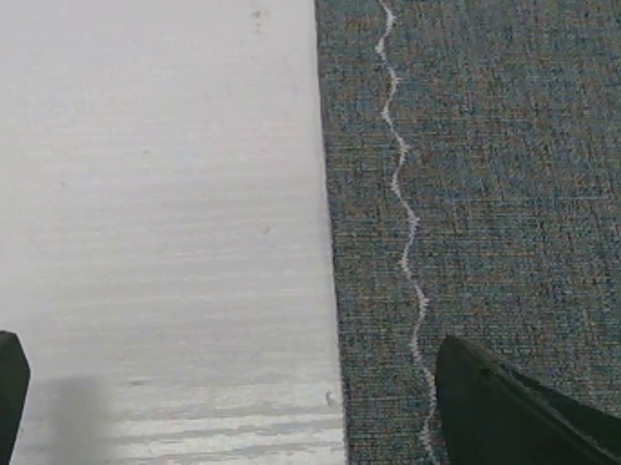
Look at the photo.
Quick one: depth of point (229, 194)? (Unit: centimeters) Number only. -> 20.4
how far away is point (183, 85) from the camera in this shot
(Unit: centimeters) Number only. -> 21.7
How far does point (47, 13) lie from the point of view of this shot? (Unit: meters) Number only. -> 0.225
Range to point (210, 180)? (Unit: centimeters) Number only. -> 20.5
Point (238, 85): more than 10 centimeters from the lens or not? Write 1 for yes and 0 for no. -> 1
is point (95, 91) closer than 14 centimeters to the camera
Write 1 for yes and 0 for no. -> 0
